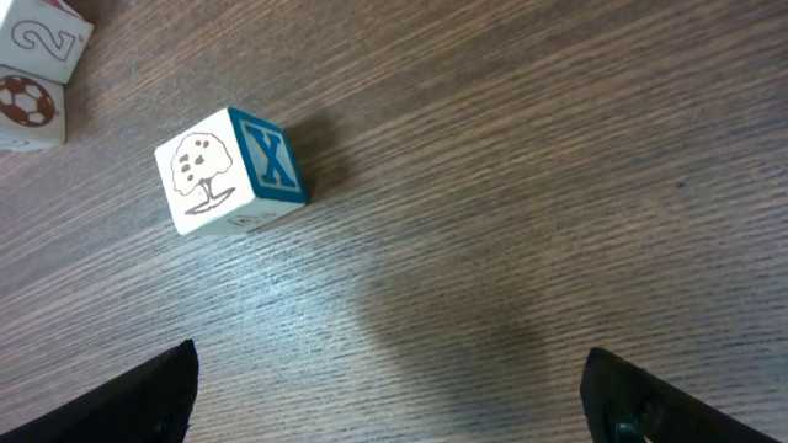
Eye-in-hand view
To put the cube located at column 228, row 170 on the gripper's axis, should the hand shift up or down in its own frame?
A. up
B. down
A
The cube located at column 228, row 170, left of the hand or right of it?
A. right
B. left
B
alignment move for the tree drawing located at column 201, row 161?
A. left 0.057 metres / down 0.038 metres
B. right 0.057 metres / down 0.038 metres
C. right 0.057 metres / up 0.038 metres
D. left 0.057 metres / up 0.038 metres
D
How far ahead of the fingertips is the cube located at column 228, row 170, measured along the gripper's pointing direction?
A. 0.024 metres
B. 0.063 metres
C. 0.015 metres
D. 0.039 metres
D
